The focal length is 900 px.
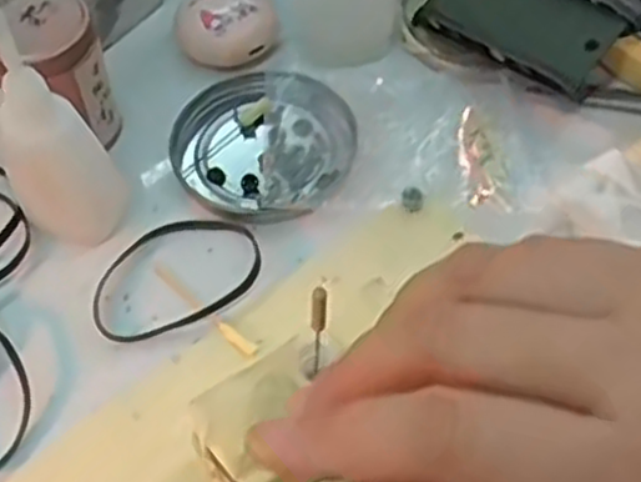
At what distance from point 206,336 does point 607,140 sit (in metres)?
0.190

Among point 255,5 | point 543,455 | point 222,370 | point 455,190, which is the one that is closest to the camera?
point 543,455

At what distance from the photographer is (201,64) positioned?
0.415 metres

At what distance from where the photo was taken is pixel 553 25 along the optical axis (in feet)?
1.269

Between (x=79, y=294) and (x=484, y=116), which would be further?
(x=484, y=116)

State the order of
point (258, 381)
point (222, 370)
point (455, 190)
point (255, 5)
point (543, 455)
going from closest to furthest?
1. point (543, 455)
2. point (258, 381)
3. point (222, 370)
4. point (455, 190)
5. point (255, 5)

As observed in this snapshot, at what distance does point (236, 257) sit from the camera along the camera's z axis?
0.359 metres

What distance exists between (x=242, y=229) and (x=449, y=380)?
19.6 centimetres

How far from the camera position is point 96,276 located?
0.359 m

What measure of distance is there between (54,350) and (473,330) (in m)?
0.206

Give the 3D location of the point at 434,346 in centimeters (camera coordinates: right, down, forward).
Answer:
(2.3, 2.2, 18.7)

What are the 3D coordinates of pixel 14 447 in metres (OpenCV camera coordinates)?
(-0.110, 0.074, 0.319)

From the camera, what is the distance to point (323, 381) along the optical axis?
0.642 ft

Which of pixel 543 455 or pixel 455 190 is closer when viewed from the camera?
pixel 543 455

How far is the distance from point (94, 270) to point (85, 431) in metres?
0.069

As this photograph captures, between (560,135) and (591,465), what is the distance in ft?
0.804

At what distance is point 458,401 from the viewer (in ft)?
0.577

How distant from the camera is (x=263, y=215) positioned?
1.200 ft

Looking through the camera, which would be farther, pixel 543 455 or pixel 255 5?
pixel 255 5

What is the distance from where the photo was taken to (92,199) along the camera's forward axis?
0.353 meters

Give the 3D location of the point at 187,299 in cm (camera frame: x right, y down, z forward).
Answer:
(-5.2, 2.3, 35.2)

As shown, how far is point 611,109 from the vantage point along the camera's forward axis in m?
0.400
